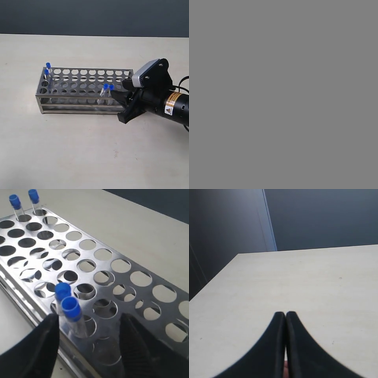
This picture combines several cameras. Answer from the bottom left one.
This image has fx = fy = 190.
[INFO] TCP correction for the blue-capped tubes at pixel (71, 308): 1.2 centimeters to the left and 0.6 centimeters up
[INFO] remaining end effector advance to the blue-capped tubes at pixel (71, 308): 1.1 centimeters
